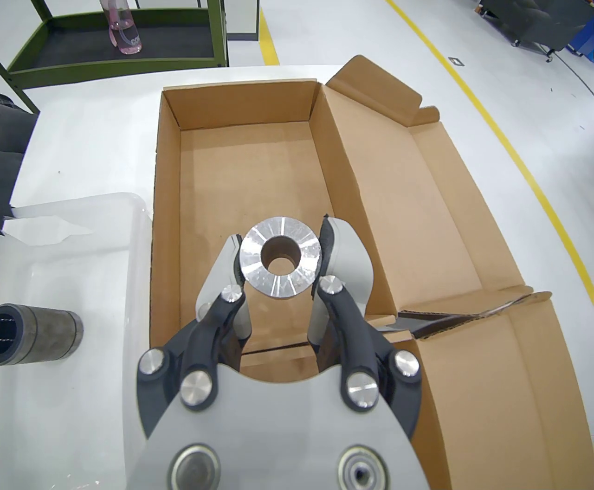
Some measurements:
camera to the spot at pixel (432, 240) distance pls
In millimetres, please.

273

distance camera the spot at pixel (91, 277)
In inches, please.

10

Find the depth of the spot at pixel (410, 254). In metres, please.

0.24

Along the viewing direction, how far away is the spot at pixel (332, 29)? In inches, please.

63

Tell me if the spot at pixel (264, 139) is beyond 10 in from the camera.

yep

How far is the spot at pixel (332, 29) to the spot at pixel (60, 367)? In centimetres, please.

227

